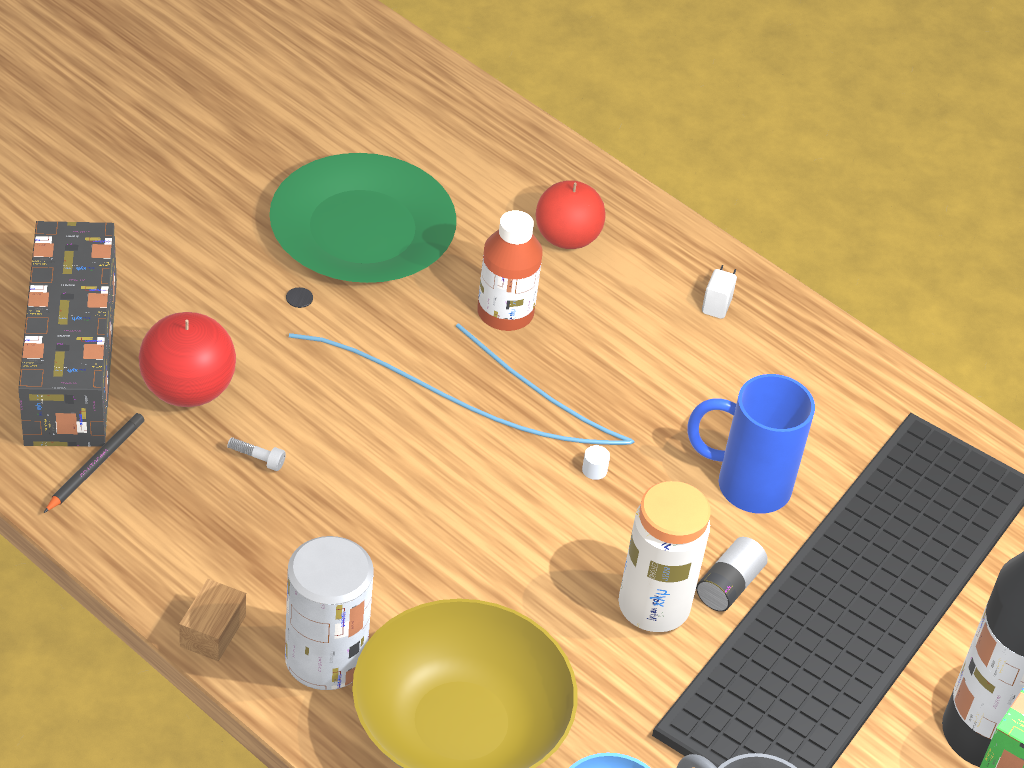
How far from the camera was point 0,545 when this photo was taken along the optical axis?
2.720 meters

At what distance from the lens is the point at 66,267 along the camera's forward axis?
2.076 m

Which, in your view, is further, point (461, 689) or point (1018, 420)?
point (1018, 420)

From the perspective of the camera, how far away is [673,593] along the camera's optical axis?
1.914m

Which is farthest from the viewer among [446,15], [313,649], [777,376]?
[446,15]

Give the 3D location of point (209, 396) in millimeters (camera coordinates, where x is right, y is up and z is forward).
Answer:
(-262, -11, 2048)

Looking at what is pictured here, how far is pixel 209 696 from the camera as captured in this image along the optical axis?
1878 mm

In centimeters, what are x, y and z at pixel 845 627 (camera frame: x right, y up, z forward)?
(27.6, -20.1, 195.9)

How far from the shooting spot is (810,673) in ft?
6.319

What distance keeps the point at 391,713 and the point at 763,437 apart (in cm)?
39.1

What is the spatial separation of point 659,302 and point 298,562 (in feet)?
1.781

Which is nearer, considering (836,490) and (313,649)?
(313,649)

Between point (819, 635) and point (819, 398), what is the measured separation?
0.281m

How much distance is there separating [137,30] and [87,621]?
2.232 feet

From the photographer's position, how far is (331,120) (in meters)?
2.348

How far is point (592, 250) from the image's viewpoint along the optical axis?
7.404 feet

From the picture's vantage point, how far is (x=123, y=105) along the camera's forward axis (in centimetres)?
233.5

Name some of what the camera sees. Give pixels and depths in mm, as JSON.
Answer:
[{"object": "bottle", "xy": [510, 273], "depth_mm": 2121}, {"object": "coin", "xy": [299, 297], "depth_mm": 2177}]
